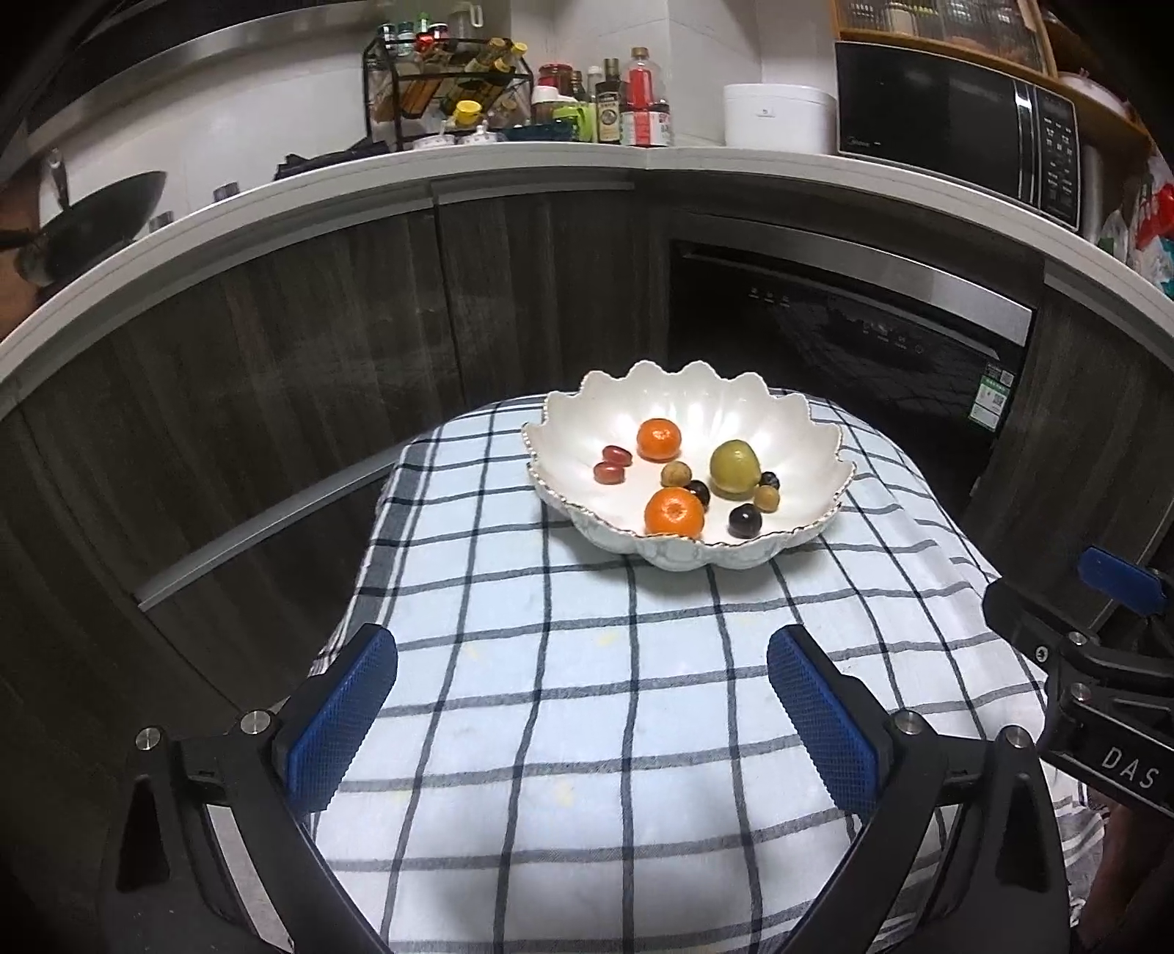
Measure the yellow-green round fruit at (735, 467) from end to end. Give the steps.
Physical size: about 4.9 cm
Edges: (735, 439), (735, 496)
Size in pixels = 496 - 439 = 57 px
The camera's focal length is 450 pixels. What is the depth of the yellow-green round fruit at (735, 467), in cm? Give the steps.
Distance = focal length * physical size / size in pixels = 450 * 4.9 / 57 = 38.7 cm
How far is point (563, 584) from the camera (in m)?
0.33
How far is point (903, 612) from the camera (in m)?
0.28
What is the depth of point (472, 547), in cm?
36.5
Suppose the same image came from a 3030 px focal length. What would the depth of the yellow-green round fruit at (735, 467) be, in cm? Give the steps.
Distance = focal length * physical size / size in pixels = 3030 * 4.9 / 57 = 260.5 cm
